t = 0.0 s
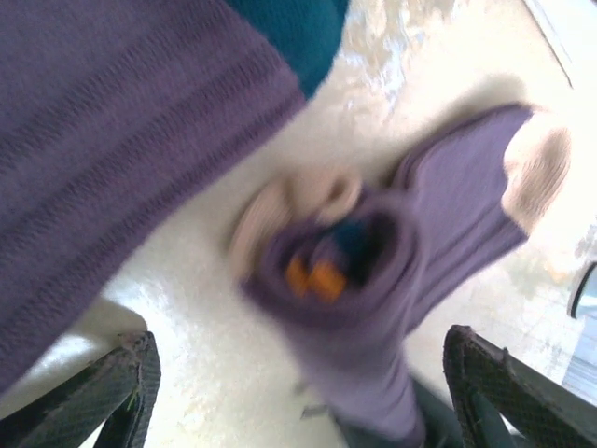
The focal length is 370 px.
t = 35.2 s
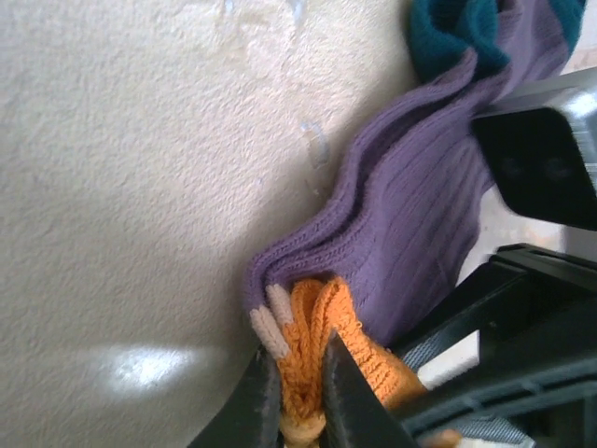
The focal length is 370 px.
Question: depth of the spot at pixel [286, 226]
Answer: Approximately 98 millimetres

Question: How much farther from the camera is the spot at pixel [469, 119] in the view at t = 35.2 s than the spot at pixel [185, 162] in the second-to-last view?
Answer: 54 millimetres

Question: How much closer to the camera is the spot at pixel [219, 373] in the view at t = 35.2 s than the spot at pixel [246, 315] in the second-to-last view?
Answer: 29 millimetres

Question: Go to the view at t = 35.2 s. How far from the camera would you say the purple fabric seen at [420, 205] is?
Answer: Approximately 132 millimetres

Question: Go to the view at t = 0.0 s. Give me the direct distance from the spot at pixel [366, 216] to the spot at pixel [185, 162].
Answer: Approximately 54 millimetres

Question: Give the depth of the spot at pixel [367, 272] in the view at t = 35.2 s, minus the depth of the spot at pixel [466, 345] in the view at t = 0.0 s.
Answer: 31 millimetres

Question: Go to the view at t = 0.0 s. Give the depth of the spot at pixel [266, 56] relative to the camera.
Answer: Approximately 72 millimetres

